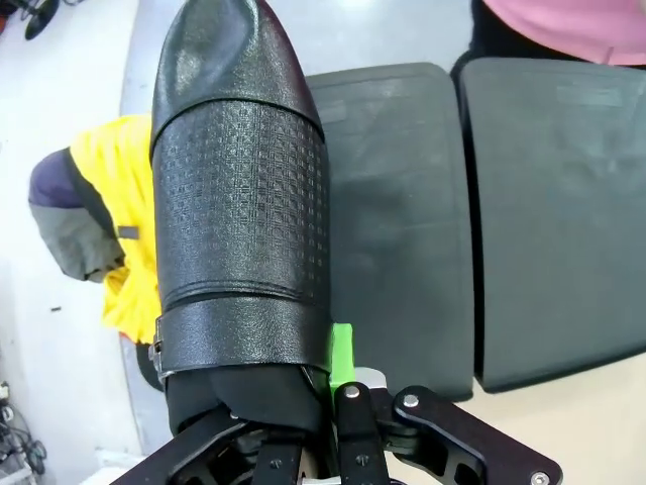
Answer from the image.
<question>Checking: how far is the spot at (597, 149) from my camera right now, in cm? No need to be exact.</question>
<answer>22 cm, roughly.</answer>
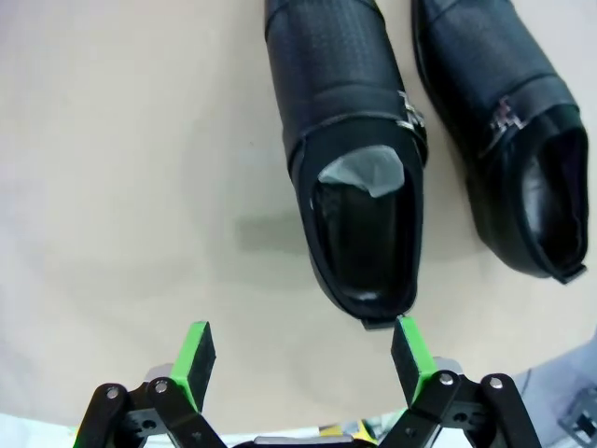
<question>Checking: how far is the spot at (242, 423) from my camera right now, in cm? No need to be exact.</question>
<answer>33 cm, roughly.</answer>
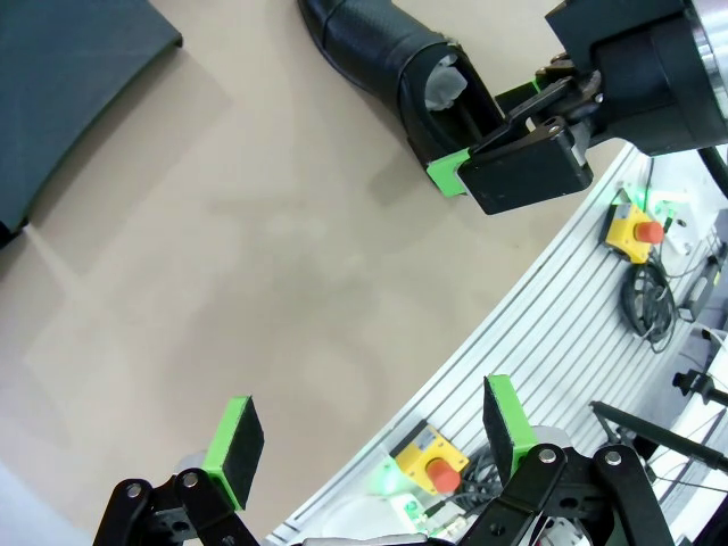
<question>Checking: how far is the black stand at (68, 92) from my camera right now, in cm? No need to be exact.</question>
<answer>24 cm, roughly.</answer>
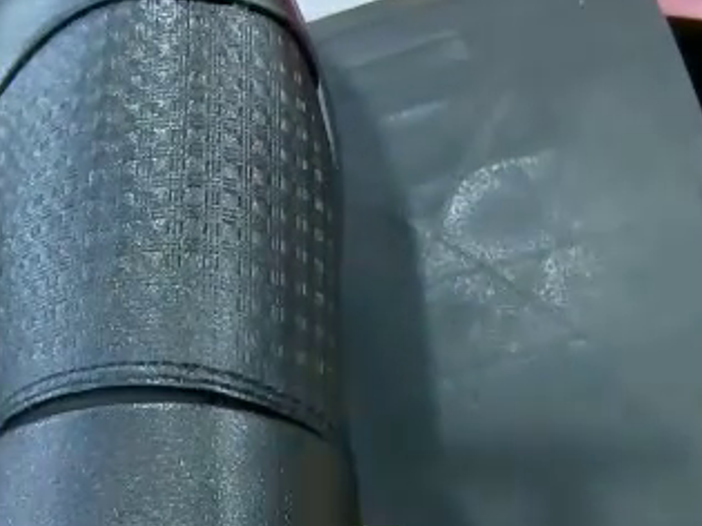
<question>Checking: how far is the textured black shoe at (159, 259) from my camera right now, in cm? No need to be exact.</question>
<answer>12 cm, roughly.</answer>
